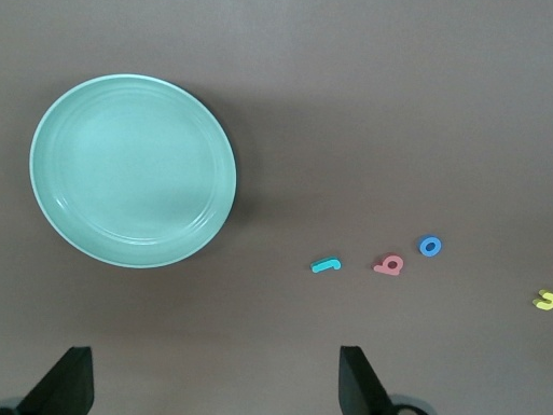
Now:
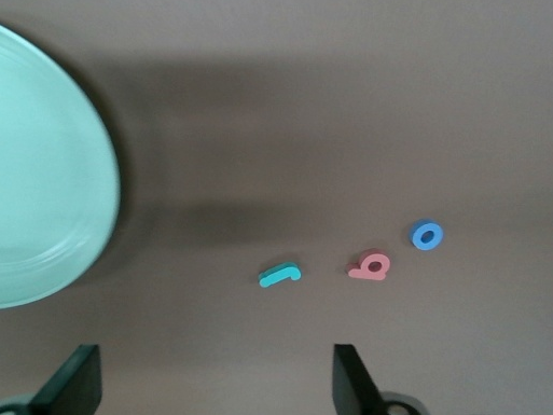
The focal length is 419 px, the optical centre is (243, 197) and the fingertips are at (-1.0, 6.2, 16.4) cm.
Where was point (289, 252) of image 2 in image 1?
[333, 247]
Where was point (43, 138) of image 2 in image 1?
[187, 151]
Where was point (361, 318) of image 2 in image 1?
[380, 305]
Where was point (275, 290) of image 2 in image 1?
[322, 276]
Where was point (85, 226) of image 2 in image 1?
[207, 211]
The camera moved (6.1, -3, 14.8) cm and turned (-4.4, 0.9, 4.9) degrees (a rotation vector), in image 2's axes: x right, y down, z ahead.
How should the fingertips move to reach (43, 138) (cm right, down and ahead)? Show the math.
In image 1: (187, 151)
Lens distortion: small
With the camera's turn undone = (187, 151) rotated by (4.4, -0.9, -4.9) degrees = (174, 123)
Parallax in x = 174 - 43 = 131 px
Pixels from centre = 174 - 243 = -69 px
Depth = (focal length * move right - pixels from centre * move ahead) / parallax = (419 * 6.1 - (-69) * 14.8) / 131 = (2555.9 - (-1021.2)) / 131 = 3577.1 / 131 = 27.3 cm
Right of the camera = (x - centre x) * depth / focal length = (43 - 243) * 27.3 / 419 = -13.0 cm
Down from the camera = (y - centre y) * depth / focal length = (138 - 197) * 27.3 / 419 = -3.8 cm
From the fingertips = (right, down, depth) - fingertips = (-13.0, -3.8, 27.3) - (-1.0, 6.2, 16.4) = (-12.0, -10.0, 10.9) cm
Between the fingers? no
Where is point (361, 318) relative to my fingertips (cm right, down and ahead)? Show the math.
In image 1: (380, 305)
Lens distortion: small
With the camera's turn undone = (380, 305) rotated by (4.4, -0.9, -4.9) degrees = (378, 259)
Parallax in y = 259 - 318 = -59 px
Pixels from centre = 259 - 197 = 62 px
Depth = (focal length * move down - pixels from centre * move ahead) / parallax = (419 * (-3) - 62 * 14.8) / (-59) = (-1257 - 917.6) / (-59) = -2174.6 / (-59) = 36.9 cm
Right of the camera = (x - centre x) * depth / focal length = (361 - 243) * 36.9 / 419 = 10.4 cm
Down from the camera = (y - centre y) * depth / focal length = (318 - 197) * 36.9 / 419 = 10.7 cm
From the fingertips = (right, down, depth) - fingertips = (10.4, 10.7, 36.9) - (-1.0, 6.2, 16.4) = (11.4, 4.5, 20.5) cm
Between the fingers? no
